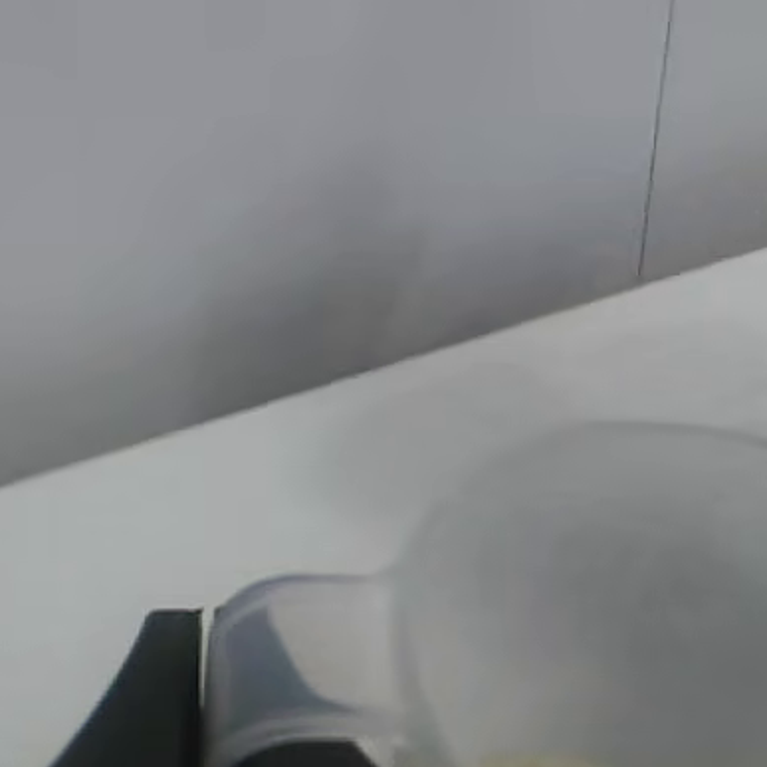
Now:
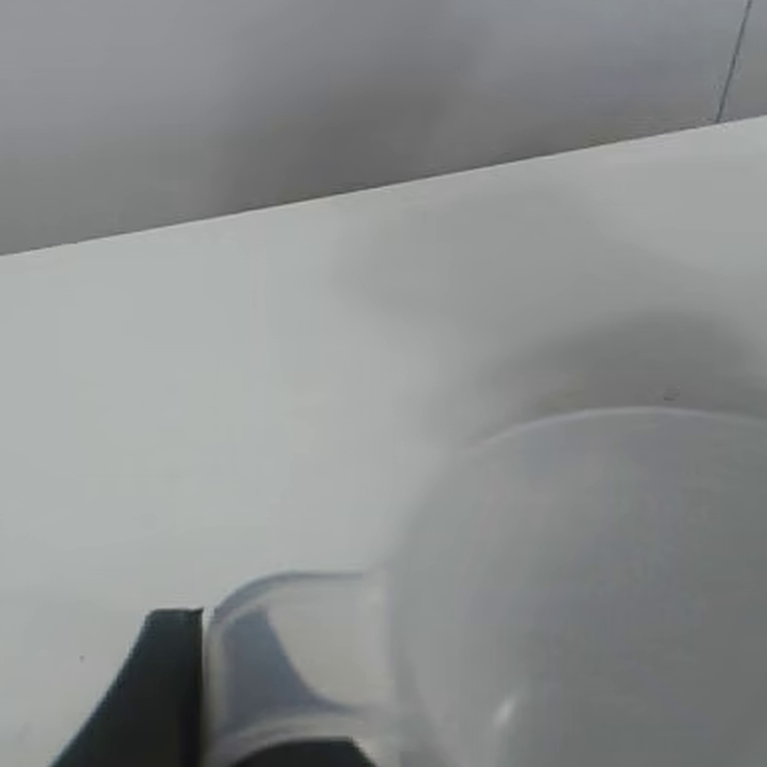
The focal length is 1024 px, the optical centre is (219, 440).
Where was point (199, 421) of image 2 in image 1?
hidden
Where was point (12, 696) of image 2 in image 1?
out of view
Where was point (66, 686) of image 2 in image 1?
out of view
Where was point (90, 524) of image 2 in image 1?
out of view
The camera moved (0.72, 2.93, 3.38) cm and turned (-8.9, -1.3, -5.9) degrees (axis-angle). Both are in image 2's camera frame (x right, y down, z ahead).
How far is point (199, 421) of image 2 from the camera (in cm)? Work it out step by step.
In image 1: hidden, so can't triangulate
Depth ≈ 28.8 cm
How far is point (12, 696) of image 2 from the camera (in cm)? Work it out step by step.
In image 1: out of view, so can't triangulate
Depth ≈ 22.4 cm
